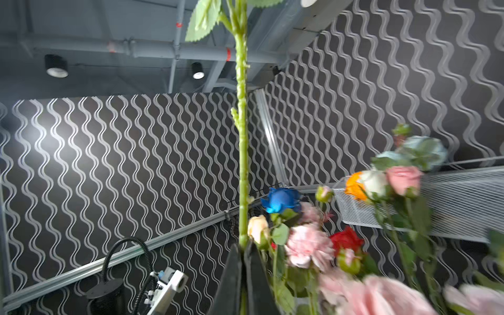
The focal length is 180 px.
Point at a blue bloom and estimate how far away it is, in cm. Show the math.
Pixel: (282, 199)
Edge pixels: (280, 188), (281, 212)
Apparent size = √((281 - 280)² + (212 - 188)²) = 24 px
Real size ≈ 3.9 cm
Distance = focal length × real size / apparent size = 180 × 3.9 / 24 = 29.2 cm
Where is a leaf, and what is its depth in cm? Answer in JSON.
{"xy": [281, 232], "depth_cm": 27.7}
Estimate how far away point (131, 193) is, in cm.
66.0
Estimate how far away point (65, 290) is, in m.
0.54
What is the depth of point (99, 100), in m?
0.66
